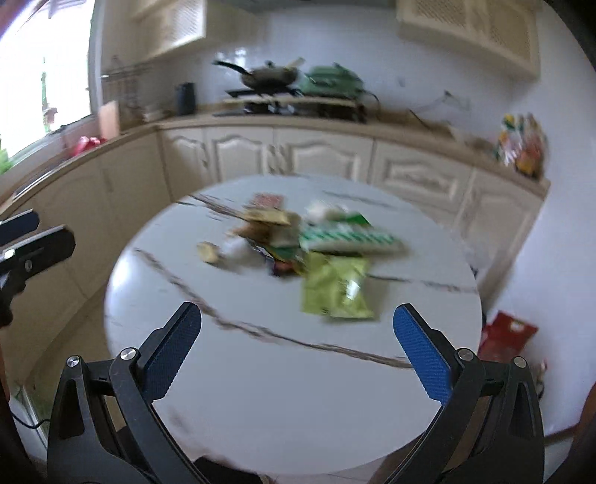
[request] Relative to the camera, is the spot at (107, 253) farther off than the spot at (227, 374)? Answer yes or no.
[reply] Yes.
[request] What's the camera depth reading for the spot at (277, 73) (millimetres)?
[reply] 838
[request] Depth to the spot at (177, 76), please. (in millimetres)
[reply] 1296
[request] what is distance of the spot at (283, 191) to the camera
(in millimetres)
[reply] 446
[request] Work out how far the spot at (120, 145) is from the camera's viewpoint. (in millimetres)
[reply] 831
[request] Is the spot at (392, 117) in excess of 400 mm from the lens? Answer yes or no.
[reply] Yes.
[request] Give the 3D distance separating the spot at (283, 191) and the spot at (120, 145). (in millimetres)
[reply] 1011
